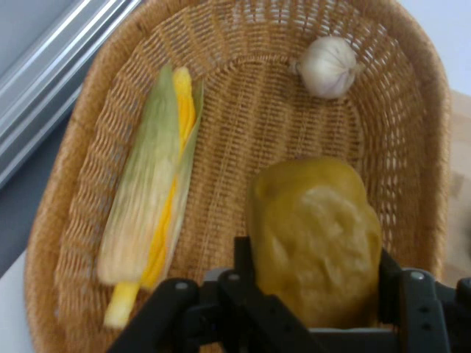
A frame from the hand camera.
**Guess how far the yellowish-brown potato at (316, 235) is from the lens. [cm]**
14.2cm

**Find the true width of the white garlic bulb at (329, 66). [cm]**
4.5cm

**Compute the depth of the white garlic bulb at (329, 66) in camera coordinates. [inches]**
13.4in

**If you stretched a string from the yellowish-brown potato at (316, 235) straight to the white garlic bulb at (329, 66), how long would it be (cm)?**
22.8cm

